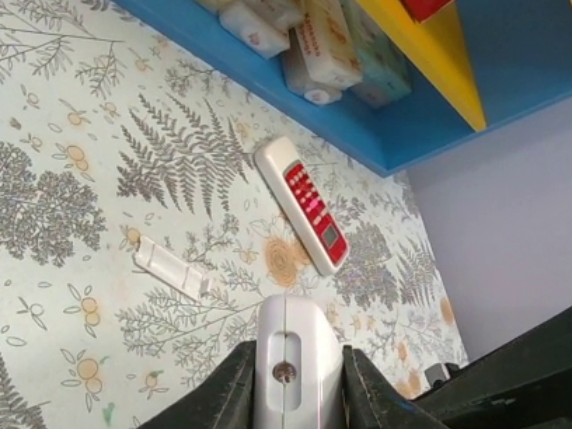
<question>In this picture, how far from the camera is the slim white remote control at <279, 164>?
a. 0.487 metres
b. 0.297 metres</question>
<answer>a</answer>
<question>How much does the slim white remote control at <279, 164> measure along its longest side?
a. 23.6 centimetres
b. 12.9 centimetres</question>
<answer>b</answer>
